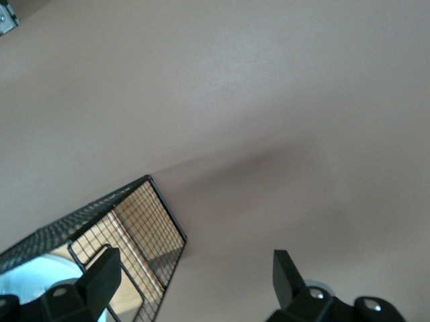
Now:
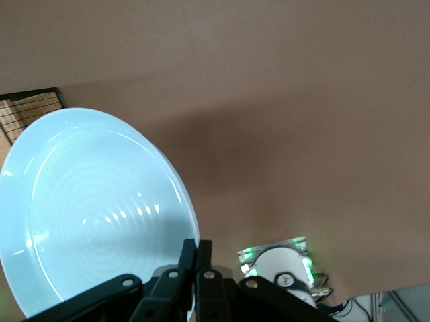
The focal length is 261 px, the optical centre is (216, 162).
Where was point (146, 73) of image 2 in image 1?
[247, 139]
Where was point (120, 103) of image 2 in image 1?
[220, 179]
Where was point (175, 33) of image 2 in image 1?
[279, 86]
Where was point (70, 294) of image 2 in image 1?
out of view
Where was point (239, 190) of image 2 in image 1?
[383, 262]
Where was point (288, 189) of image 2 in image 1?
out of view
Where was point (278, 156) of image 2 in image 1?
out of view
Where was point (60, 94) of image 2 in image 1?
[152, 181]
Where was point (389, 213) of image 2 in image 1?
out of view
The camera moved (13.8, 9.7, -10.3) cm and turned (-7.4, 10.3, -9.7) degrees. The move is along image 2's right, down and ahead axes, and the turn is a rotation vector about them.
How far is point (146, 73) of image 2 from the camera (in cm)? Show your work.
Same point in image 1: (247, 139)
Lens distortion: small
Without the rotation = (247, 139) rotated by (7.4, -10.3, 9.7) degrees = (207, 106)
Disparity in x = 207 − 146 = 61 px
Pixels from centre = 207 − 216 = -9 px
Depth = (focal length × move right − pixels from centre × move ahead) ÷ disparity = (261 × 13.8 − (-9) × (-10.3)) ÷ 61 = (3601.8 − 92.7) ÷ 61 = 3509.1 ÷ 61 = 57.5 cm
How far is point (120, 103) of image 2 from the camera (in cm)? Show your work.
Same point in image 1: (220, 179)
Lens distortion: small
Without the rotation = (220, 179) rotated by (7.4, -10.3, 9.7) degrees = (173, 142)
Disparity in x = 173 − 120 = 53 px
Pixels from centre = 173 − 216 = -43 px
Depth = (focal length × move right − pixels from centre × move ahead) ÷ disparity = (261 × 13.8 − (-43) × (-10.3)) ÷ 53 = (3601.8 − 442.9) ÷ 53 = 3158.9 ÷ 53 = 59.6 cm
